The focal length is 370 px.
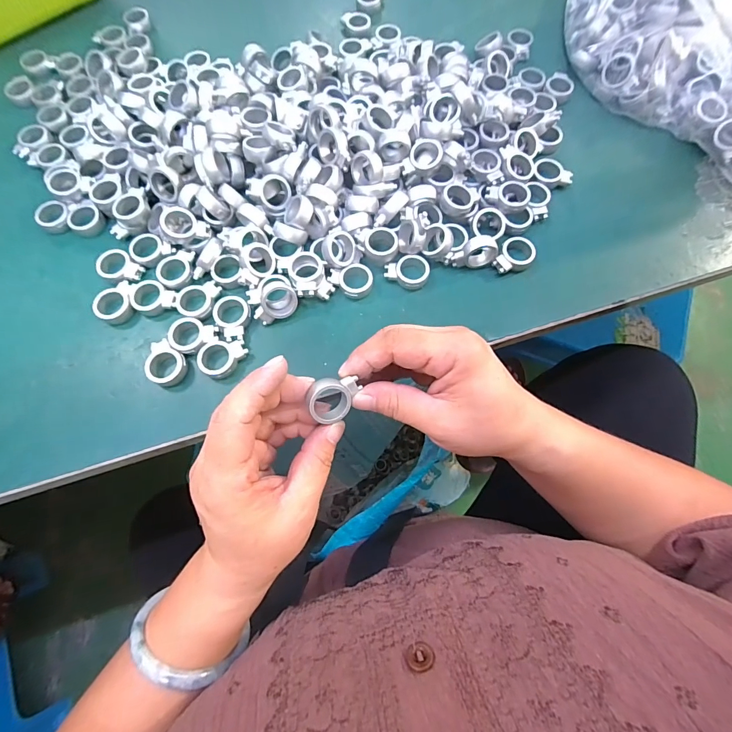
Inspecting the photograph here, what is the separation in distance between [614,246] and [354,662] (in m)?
0.337

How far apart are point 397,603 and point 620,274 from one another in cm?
28.8

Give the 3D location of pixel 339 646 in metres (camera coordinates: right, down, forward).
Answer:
(-0.013, 0.139, 0.186)

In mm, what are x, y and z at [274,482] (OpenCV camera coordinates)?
(-50, 64, 206)

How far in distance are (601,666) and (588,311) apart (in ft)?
0.736

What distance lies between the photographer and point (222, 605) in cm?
20.5

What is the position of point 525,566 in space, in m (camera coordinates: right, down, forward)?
(0.087, 0.110, 0.204)

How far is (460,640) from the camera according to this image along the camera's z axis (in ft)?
0.579

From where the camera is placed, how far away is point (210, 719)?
0.177m

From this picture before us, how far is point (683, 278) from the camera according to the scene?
0.291m

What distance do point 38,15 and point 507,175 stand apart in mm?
501

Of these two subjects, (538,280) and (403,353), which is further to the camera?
(538,280)

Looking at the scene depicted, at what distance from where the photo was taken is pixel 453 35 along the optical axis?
0.383 meters

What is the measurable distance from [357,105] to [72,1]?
35.2 cm

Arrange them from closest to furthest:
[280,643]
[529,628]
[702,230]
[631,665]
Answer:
[631,665] → [529,628] → [280,643] → [702,230]

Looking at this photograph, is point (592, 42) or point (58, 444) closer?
point (58, 444)

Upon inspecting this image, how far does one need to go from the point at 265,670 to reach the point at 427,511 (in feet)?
2.316

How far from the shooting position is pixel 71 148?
322mm

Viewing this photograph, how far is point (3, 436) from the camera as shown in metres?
0.253

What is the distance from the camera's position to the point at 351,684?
16.8 cm

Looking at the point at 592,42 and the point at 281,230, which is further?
the point at 592,42

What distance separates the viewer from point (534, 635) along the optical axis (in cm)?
17.0

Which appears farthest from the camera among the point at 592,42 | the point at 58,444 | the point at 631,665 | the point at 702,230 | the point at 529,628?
the point at 592,42
